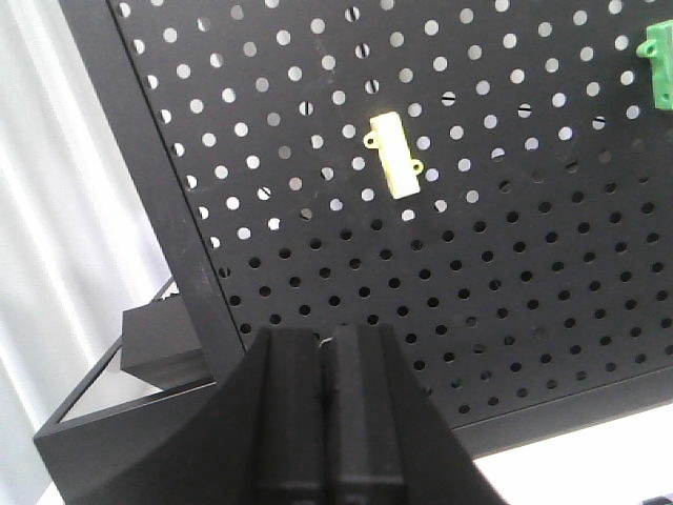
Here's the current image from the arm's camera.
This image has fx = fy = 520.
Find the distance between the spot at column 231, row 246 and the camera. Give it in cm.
25.2
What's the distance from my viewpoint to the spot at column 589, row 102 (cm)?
23.7
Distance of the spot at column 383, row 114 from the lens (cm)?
23.7
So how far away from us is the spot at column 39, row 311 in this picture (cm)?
103.9
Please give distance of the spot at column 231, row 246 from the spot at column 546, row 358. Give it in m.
0.172
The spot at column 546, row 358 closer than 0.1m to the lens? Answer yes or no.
no
